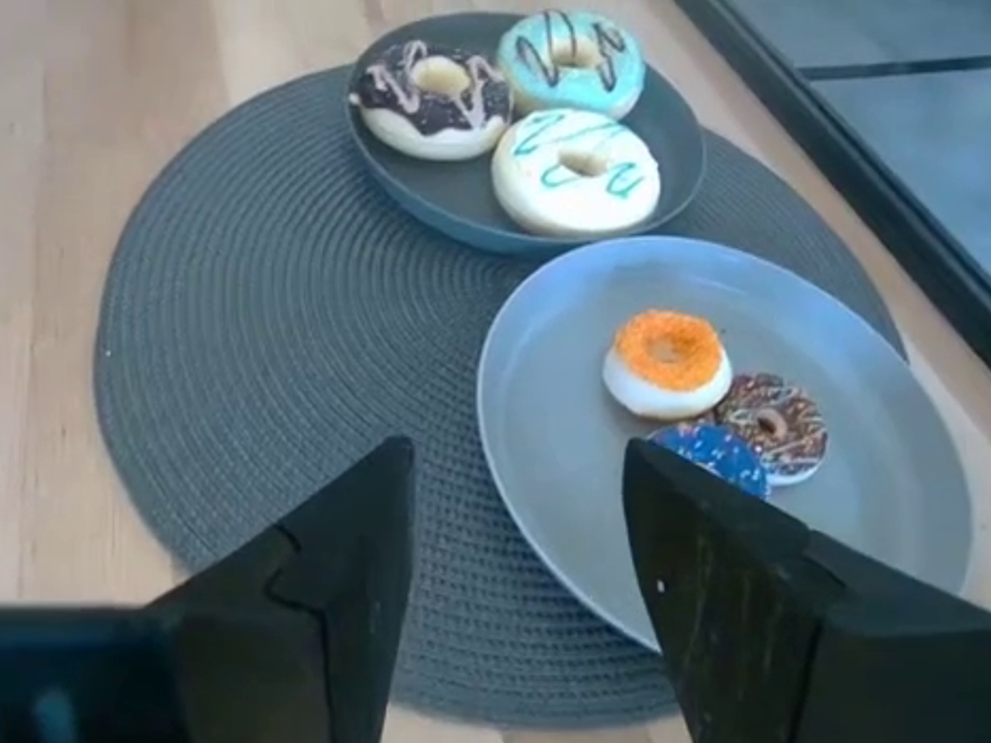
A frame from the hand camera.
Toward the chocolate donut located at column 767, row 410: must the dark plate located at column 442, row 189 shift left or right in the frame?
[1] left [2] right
[2] right
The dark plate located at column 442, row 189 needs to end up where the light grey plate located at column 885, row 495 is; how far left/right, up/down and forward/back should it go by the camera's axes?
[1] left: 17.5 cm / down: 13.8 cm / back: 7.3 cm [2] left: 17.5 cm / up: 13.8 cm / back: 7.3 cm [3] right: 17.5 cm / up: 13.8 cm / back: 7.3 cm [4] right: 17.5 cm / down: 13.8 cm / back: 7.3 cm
[4] right: 17.5 cm / down: 13.8 cm / back: 7.3 cm
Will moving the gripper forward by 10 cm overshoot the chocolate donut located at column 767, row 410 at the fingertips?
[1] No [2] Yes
[1] No
